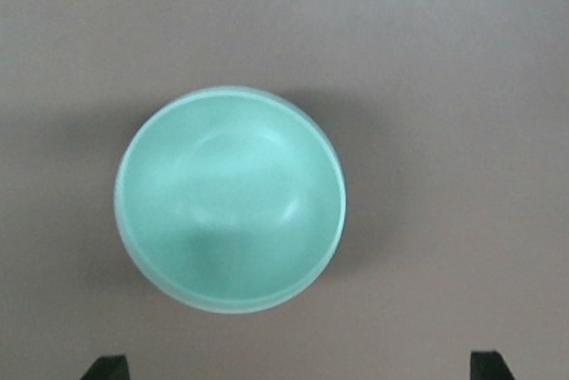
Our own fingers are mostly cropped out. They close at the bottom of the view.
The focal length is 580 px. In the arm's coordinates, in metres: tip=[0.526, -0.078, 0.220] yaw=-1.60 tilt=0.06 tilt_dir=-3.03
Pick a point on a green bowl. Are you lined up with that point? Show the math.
Green bowl: at (231, 190)
Going straight down, the gripper lands at: (315, 195)
Gap right in the image ~ -0.054 m
Gap up in the image ~ 0.002 m
Image right, in the arm's axes = (cos(yaw), sin(yaw)) = (cos(-1.60), sin(-1.60)) = (-0.029, -1.000)
Image up, in the arm's axes = (-sin(yaw), cos(yaw)) = (1.000, -0.029)
Move = gap right * image right + gap up * image up = -0.054 * (-0.029, -1.000) + 0.002 * (1.000, -0.029) = (0.004, 0.054) m
Target = tip + move = (0.526, -0.078) + (0.004, 0.054) = (0.530, -0.024) m
Length of the move = sqrt(0.004**2 + 0.054**2) = 0.054 m
Lined up (within 0.02 m)? 0.054 >= 0.02, so no
